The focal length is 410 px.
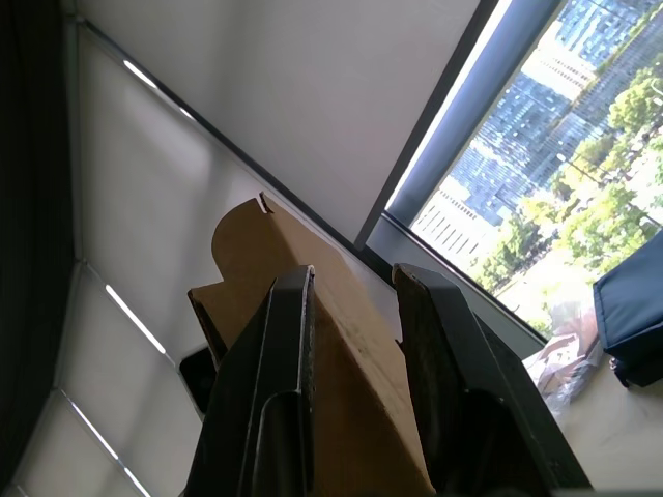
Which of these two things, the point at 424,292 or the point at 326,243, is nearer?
the point at 424,292

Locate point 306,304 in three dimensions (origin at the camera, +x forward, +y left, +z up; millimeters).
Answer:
(79, 6, -11)

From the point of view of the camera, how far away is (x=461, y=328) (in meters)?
0.07

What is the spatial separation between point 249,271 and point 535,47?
995 mm

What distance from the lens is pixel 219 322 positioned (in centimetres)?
12.1

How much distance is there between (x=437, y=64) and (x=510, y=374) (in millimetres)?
787

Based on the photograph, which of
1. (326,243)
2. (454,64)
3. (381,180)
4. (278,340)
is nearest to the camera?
(278,340)

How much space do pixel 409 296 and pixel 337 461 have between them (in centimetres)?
4.0

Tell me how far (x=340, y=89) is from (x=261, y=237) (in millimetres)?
825

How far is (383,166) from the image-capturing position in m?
0.93

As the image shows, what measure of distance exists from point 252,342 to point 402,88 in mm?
823

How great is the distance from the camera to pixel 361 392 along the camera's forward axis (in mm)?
92

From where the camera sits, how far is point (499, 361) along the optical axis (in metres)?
0.07

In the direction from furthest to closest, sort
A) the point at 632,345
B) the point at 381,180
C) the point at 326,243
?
the point at 381,180
the point at 632,345
the point at 326,243

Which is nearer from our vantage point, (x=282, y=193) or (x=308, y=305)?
(x=308, y=305)

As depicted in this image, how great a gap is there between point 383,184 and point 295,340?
907 millimetres

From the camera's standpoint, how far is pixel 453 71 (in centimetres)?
72.6

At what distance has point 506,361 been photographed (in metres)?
0.07

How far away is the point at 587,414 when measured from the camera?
1.602 ft

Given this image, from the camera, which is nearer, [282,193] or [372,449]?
[372,449]

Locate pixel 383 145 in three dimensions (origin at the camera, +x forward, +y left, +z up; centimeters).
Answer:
(89.7, -10.7, 23.2)

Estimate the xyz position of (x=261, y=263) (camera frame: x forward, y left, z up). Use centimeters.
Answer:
(12.5, 2.3, -0.4)

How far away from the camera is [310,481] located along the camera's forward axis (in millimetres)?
65
